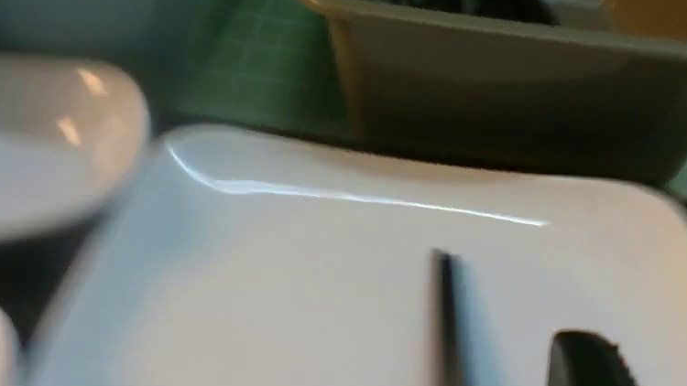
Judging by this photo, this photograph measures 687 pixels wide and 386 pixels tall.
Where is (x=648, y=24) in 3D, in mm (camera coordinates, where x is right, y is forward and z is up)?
(193, 519, 107)

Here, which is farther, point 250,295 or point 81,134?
point 81,134

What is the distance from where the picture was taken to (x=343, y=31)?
0.363 meters

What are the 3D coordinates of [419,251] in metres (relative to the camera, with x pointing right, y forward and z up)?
(0.032, 0.353, -0.025)

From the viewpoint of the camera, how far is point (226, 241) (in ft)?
1.160

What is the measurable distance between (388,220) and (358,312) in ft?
0.188

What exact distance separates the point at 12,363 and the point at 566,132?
25.7 centimetres

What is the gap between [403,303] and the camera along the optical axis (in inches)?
12.93

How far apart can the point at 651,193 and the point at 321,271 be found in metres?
0.150

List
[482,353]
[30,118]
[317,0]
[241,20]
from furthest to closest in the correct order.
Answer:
[241,20], [30,118], [317,0], [482,353]

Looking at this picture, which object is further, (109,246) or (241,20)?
(241,20)

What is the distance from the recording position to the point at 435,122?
1.311 ft

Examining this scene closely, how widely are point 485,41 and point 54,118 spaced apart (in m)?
0.207

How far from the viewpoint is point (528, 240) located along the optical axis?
0.361 meters

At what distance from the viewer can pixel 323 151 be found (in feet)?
1.258

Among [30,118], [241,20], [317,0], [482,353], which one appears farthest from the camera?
[241,20]

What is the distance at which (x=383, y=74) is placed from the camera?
380mm

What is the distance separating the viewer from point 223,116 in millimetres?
437

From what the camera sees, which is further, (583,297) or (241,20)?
(241,20)

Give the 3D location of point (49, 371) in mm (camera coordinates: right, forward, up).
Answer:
(-102, 296, -63)

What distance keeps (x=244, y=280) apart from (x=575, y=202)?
152 mm

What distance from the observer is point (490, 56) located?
1.184ft

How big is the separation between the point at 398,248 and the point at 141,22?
0.162 meters
